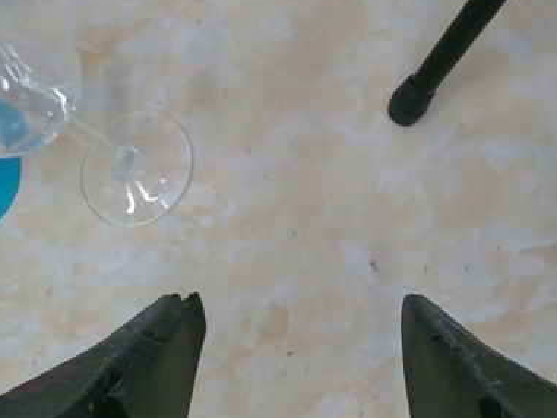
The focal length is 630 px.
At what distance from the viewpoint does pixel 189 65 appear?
0.374m

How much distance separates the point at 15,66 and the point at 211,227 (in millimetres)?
142

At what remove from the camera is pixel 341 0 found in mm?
358

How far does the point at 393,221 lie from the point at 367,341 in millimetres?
61

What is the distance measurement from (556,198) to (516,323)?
0.209ft

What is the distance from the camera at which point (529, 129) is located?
309mm

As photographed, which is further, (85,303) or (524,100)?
(85,303)

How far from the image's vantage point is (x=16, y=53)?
0.742ft

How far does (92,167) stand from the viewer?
37.4cm

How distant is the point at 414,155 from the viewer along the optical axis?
0.322m

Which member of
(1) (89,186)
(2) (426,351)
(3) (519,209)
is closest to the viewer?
(2) (426,351)

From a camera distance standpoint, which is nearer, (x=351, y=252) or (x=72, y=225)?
(x=351, y=252)

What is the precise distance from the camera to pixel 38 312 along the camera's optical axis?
358 millimetres

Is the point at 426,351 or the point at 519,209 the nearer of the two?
the point at 426,351

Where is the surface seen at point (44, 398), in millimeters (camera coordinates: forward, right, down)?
(87, -32, 26)

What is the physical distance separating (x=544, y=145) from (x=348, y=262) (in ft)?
0.369

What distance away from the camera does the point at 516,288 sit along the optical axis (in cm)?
29.1

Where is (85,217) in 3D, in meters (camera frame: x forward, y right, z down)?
(0.366, -0.109, 0.005)

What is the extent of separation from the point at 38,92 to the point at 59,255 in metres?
0.146

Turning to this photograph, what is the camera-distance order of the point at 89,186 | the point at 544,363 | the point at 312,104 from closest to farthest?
1. the point at 544,363
2. the point at 312,104
3. the point at 89,186

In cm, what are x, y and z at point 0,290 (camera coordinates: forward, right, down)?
(36.9, -15.9, 4.7)

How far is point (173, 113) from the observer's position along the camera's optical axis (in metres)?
0.368

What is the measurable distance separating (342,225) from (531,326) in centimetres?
10.3
